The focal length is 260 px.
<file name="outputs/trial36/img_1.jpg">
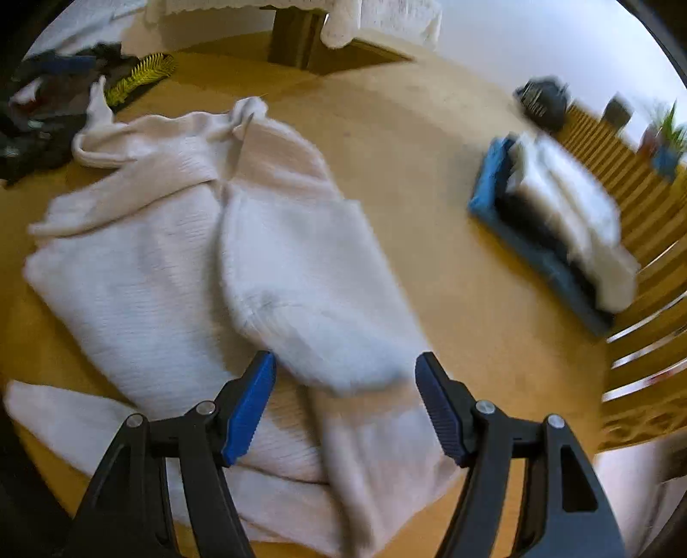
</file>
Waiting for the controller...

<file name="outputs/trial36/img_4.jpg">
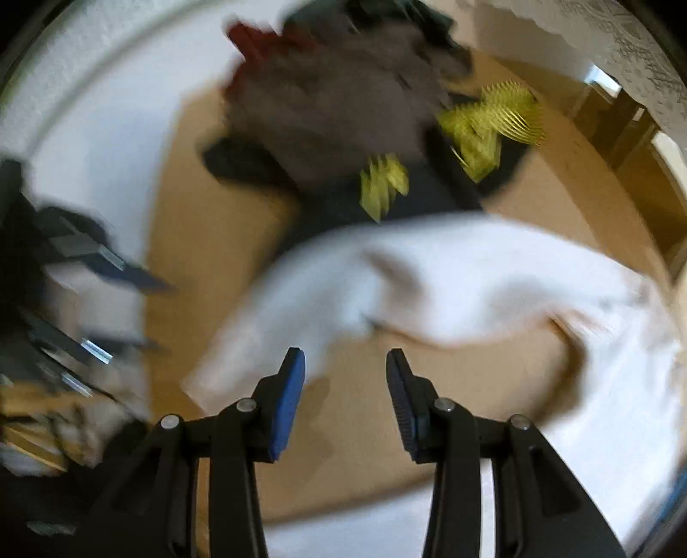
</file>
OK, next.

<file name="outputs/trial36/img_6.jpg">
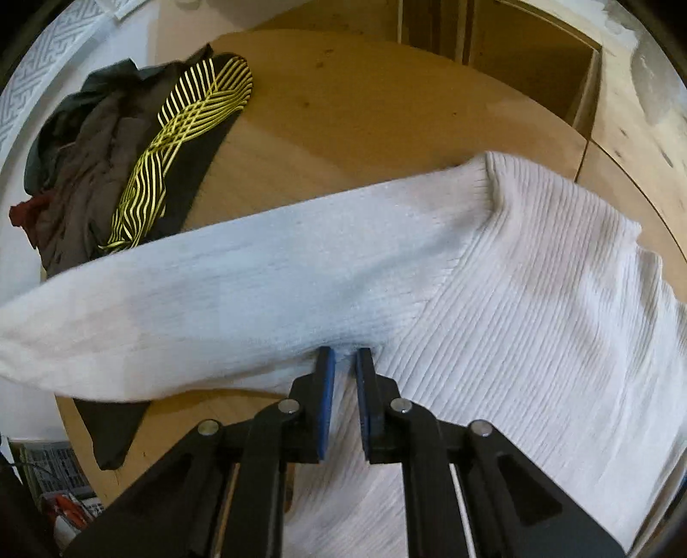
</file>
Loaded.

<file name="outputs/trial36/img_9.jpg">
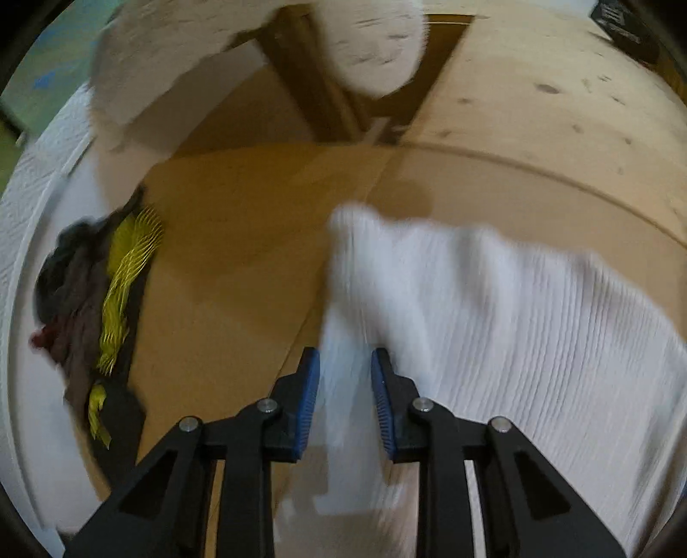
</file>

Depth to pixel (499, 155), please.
Pixel (499, 155) sits about 15.8 cm away.
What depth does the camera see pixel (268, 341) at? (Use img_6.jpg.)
14.2 cm, roughly.
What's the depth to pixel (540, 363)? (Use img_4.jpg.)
Maybe 21.3 cm.
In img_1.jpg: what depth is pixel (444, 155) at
Roughly 34.7 cm.
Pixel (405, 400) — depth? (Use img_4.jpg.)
Close to 8.4 cm.
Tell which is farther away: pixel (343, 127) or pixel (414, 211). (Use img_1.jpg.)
Pixel (343, 127) is further.
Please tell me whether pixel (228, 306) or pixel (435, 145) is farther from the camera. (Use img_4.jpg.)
Pixel (228, 306).
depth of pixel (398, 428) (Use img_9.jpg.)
It's about 7.1 cm away.
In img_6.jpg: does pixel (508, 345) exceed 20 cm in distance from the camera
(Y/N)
N
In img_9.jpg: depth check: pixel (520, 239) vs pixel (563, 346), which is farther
The farther one is pixel (520, 239).
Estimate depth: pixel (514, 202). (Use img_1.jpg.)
Around 24.6 cm.
